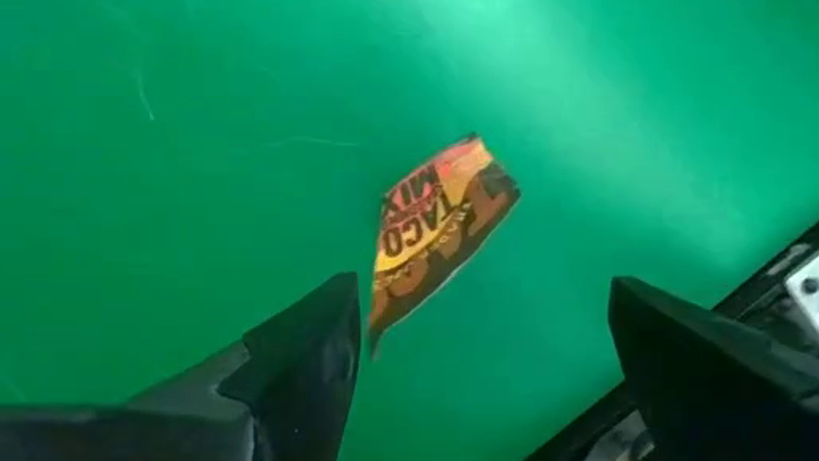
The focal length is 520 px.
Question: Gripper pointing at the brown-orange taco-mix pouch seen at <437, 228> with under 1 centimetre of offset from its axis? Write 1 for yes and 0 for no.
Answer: 0

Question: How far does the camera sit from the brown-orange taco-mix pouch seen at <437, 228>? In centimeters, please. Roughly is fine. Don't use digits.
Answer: nineteen centimetres

